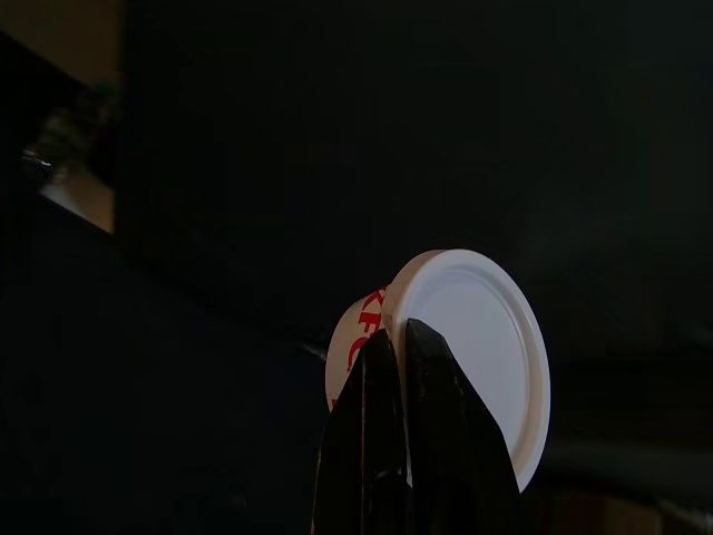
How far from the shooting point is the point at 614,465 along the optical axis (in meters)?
0.809

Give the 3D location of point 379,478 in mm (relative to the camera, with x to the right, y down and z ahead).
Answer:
(3, 32, 69)

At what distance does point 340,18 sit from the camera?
0.785ft

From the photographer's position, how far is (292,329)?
0.834 metres

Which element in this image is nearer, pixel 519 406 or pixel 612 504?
pixel 519 406

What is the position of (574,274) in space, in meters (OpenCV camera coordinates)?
(0.180, 0.008, 0.373)

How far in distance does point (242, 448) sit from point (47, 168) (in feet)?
1.870

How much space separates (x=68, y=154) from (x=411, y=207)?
677 millimetres

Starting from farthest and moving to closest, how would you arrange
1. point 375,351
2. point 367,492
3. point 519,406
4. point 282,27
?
1. point 282,27
2. point 519,406
3. point 375,351
4. point 367,492

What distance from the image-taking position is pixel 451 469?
0.069 metres

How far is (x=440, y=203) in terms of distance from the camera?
351 mm

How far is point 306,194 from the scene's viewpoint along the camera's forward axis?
40.8 centimetres

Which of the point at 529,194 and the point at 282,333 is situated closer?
the point at 529,194

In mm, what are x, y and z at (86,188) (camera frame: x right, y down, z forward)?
(-471, -133, 779)

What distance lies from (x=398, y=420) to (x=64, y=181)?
34.26 inches

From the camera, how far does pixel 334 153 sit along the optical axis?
1.127 feet

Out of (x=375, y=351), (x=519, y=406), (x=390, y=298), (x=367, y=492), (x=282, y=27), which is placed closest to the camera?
(x=367, y=492)

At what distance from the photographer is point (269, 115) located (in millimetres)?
334

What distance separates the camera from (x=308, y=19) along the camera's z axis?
0.249 m

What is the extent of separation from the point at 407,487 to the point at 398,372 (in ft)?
0.077

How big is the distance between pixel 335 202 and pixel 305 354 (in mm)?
533

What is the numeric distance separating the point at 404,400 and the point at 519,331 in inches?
3.53
